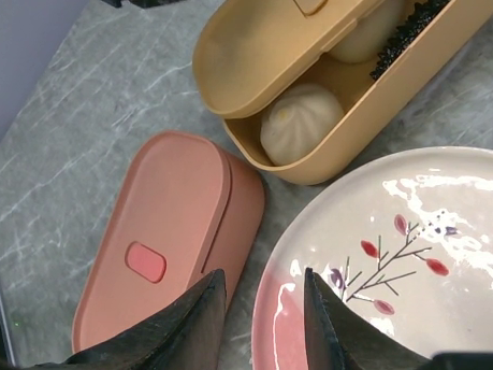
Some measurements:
Measured against the plate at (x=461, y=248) and the beige ball at (x=366, y=41), the gripper tips sit closer to the plate.
